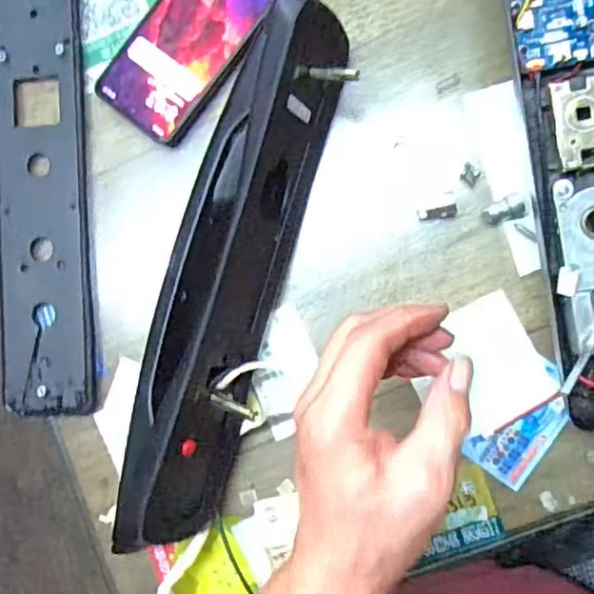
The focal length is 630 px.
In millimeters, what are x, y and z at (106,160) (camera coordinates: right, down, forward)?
(-153, -109, 497)

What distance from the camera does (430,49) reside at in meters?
0.462

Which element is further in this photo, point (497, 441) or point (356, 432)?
point (497, 441)

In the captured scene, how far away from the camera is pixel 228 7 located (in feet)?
1.551

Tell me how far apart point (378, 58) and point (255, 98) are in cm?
11.7

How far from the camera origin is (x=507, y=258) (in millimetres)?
451

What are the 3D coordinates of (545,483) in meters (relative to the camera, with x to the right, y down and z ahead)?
(0.174, 0.130, 0.446)

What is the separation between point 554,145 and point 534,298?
110 millimetres

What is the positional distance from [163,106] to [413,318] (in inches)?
11.09

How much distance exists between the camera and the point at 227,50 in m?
0.471

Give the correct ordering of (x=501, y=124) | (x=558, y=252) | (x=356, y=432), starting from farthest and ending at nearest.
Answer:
1. (x=501, y=124)
2. (x=558, y=252)
3. (x=356, y=432)

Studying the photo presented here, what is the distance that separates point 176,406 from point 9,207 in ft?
0.775

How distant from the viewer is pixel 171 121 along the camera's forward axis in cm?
47.6

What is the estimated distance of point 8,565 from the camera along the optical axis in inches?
58.45

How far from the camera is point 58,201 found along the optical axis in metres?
0.499

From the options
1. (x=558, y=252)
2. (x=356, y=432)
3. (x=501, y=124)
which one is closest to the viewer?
(x=356, y=432)

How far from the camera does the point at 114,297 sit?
1.626ft

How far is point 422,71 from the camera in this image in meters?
0.462

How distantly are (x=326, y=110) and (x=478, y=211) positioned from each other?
5.24 inches

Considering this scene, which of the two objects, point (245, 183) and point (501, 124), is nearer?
point (245, 183)

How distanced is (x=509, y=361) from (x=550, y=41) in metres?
0.215

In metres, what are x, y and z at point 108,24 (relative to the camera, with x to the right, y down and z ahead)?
(-0.155, -0.225, 0.508)

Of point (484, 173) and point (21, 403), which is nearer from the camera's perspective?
point (484, 173)
